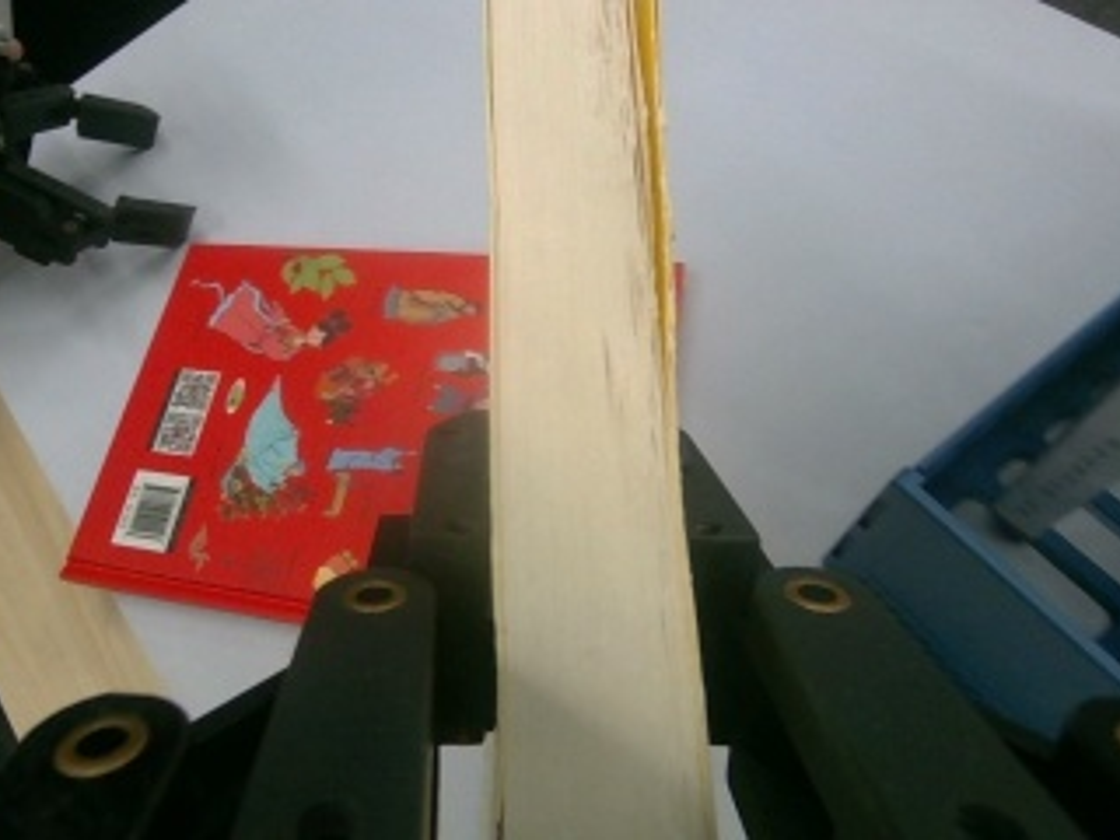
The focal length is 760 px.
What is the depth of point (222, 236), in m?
0.398
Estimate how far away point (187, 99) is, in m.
0.447
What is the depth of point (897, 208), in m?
0.330
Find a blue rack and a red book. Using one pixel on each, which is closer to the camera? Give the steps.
Blue rack: pixel (1055, 614), depth ~ 17.8 cm
Red book: pixel (316, 355), depth ~ 34.5 cm
Compare the depths: 17.8 < 34.5
Closer: blue rack
